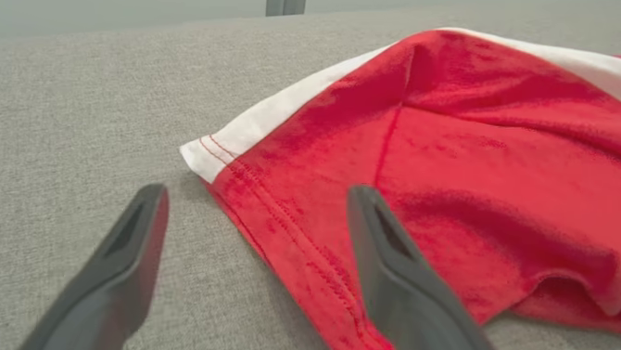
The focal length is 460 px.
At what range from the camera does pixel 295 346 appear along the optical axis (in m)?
0.172

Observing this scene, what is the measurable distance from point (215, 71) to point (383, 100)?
152 millimetres

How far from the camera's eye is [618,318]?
0.196 m

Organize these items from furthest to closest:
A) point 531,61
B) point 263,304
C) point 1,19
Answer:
1. point 1,19
2. point 531,61
3. point 263,304

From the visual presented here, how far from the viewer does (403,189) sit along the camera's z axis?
192 mm

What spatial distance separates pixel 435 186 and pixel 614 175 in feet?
0.253

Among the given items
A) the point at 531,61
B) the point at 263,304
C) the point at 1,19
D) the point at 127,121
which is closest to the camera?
the point at 263,304

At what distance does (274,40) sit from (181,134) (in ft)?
0.508

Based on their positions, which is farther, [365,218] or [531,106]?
[531,106]

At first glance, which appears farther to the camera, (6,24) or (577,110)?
(6,24)

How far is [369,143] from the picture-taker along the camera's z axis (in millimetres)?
206

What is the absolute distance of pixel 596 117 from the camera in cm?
21.4

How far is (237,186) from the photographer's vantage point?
8.26 inches

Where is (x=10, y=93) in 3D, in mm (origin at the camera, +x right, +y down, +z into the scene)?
(-194, -54, 270)

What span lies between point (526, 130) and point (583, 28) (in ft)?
1.127

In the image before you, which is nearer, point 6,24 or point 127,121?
point 127,121

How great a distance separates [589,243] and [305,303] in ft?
0.335

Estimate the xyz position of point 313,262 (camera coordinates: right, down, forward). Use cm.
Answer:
(0.1, 3.4, 18.2)

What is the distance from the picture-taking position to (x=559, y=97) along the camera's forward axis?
214 mm

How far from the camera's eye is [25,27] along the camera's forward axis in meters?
0.601

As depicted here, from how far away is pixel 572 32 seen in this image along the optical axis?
18.01 inches

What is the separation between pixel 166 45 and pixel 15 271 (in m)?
0.229

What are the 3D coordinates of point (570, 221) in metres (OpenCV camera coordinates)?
(0.094, 0.017, 0.179)
